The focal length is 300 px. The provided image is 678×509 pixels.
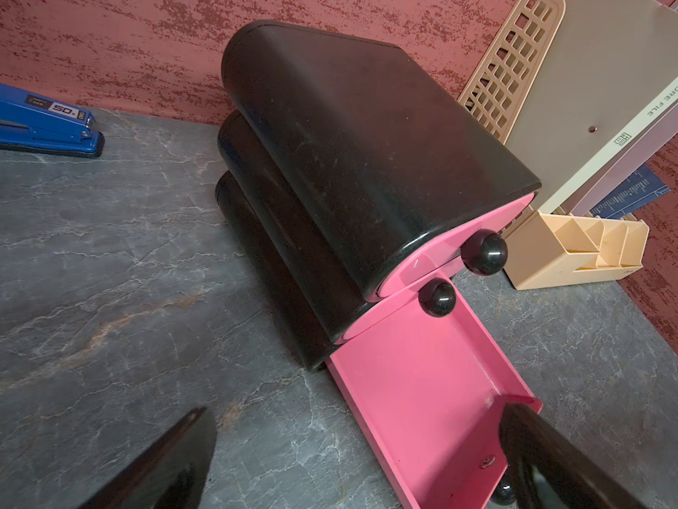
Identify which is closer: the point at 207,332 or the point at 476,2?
the point at 207,332

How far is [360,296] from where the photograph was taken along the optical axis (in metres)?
0.190

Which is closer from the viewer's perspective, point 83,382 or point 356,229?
point 356,229

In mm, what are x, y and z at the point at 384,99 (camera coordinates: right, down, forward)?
(32, -102, 210)

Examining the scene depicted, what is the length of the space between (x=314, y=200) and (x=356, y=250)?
4.2 centimetres

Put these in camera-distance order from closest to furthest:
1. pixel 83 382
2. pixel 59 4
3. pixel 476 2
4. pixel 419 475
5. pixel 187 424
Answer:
1. pixel 187 424
2. pixel 83 382
3. pixel 419 475
4. pixel 59 4
5. pixel 476 2

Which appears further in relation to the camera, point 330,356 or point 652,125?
point 652,125

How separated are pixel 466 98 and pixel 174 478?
1.970 ft

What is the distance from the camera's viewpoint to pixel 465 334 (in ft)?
1.114

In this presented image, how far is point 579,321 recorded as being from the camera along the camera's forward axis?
1.481ft

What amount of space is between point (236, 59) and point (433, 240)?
0.181m

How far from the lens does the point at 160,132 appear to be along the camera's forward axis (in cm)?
38.4

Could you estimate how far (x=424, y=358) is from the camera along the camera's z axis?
0.316 meters

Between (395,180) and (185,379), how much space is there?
8.34 inches

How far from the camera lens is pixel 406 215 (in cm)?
15.5

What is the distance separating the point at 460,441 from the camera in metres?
0.280

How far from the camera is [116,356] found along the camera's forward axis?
0.238 meters

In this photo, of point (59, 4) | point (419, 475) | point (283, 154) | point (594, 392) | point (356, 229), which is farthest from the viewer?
point (594, 392)

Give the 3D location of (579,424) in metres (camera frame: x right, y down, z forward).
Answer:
(0.284, 0.188, 0.342)

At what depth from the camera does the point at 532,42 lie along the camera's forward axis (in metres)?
0.405

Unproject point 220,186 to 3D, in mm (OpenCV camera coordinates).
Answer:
(-115, -63, 305)

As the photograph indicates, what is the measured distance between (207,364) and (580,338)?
50.0 centimetres

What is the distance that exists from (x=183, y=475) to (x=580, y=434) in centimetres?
42.9
